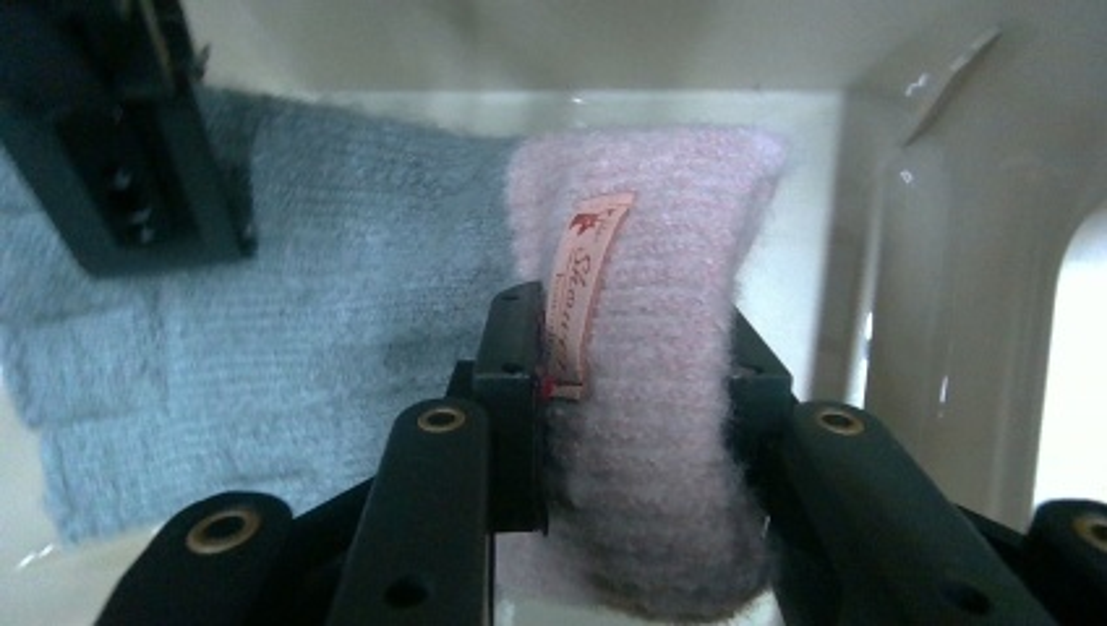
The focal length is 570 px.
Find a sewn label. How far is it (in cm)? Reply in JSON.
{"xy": [601, 212], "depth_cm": 9.7}
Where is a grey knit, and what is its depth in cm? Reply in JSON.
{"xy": [204, 382], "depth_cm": 11.4}
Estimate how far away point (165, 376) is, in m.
0.113
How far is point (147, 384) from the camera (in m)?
0.112
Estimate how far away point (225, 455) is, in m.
0.115
